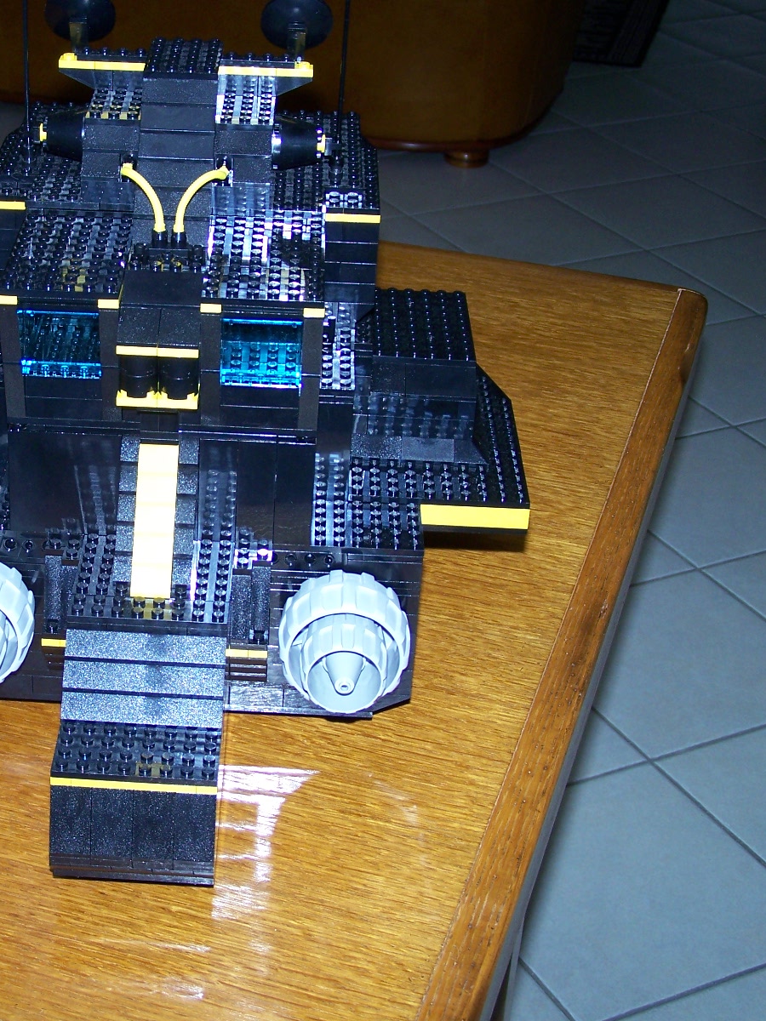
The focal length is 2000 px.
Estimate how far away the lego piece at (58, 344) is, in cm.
79.4
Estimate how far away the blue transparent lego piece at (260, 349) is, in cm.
79.0
